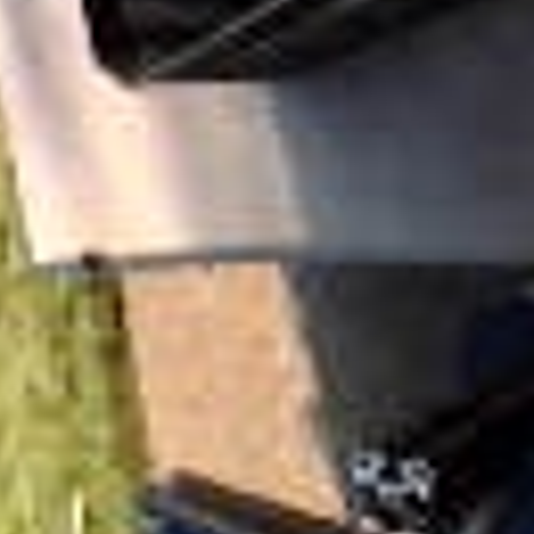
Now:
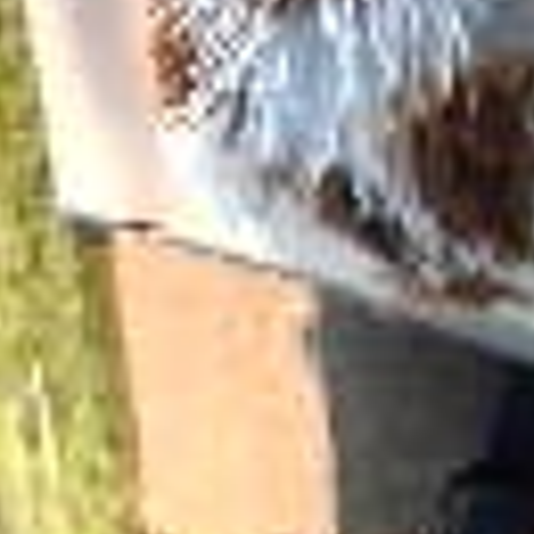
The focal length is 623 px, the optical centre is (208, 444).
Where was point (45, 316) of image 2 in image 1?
[83, 445]
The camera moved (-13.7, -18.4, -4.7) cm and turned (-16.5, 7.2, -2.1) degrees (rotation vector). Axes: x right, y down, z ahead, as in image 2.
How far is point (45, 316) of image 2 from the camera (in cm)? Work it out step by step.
Same point in image 1: (83, 445)
Lens distortion: small
Corrected for the turn = (83, 445) rotated by (16.5, -7.2, 2.1) degrees = (-6, 250)
Disparity in y = 250 - 316 = -66 px
Pixels from centre = 250 - 444 = -194 px
Depth = (focal length × move down - pixels from centre × move ahead) / disparity = (623 × (-18.4) - (-194) × (-4.7)) / (-66) = (-11463.2 - 911.8) / (-66) = -12375 / (-66) = 187.5 cm
